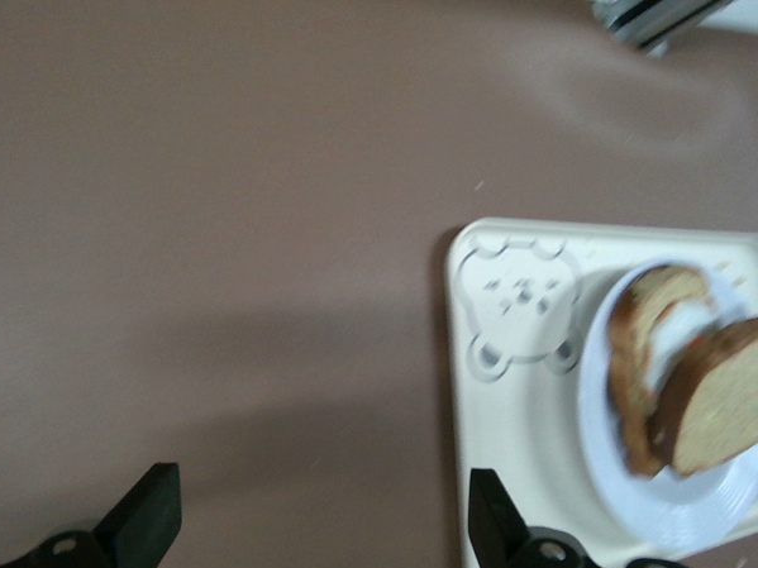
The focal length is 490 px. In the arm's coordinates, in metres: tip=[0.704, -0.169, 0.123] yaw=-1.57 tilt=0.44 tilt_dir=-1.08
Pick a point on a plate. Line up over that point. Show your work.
Plate: at (672, 511)
Spot straight below the gripper: (256, 443)
Gap right in the image ≈ 0.331 m
Gap up in the image ≈ -0.077 m
Image right, in the arm's axes = (cos(yaw), sin(yaw)) = (cos(-1.57), sin(-1.57)) = (0.001, -1.000)
Image up, in the arm's axes = (-sin(yaw), cos(yaw)) = (1.000, 0.001)
Move = gap right × image right + gap up × image up = 0.331 × (0.001, -1.000) + (-0.077) × (1.000, 0.001) = (-0.077, -0.331) m
Goal = tip + move = (0.704, -0.169) + (-0.077, -0.331) = (0.627, -0.500) m
Distance to move = √((-0.077)² + (-0.331)²) = 0.340 m
Lined up before moving (within 0.02 m)? 0.340 ≥ 0.02, so no
